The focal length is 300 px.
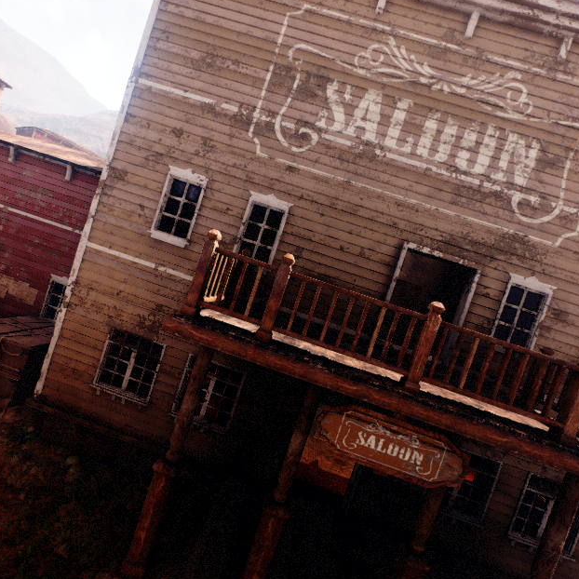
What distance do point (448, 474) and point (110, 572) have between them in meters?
4.81

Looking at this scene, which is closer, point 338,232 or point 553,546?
point 553,546

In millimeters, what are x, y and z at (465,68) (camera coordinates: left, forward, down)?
(-3866, 6533, -4830)

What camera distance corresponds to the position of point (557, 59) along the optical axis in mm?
6335

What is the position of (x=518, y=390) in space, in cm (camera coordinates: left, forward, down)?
(-435, 558, 192)

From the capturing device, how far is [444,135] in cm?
657

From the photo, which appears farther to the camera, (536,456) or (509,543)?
(509,543)

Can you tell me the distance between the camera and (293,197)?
6807 mm

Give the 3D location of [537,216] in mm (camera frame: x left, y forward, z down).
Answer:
(-5386, 6423, -1576)

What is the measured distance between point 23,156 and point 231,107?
28.0ft

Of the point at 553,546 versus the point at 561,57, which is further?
the point at 561,57

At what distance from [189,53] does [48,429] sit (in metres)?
9.62

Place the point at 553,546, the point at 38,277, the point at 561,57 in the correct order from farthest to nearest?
the point at 38,277, the point at 561,57, the point at 553,546

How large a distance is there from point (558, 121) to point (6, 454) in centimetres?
1418

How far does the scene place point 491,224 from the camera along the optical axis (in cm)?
649

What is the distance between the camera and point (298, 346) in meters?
4.00

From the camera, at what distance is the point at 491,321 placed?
21.4ft

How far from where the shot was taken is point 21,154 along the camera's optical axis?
1036cm

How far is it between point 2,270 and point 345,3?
13.1m

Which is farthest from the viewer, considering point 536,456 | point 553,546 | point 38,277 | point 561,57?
point 38,277

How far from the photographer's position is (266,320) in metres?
3.68

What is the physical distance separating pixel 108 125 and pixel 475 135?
98.7 meters

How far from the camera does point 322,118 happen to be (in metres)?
6.76
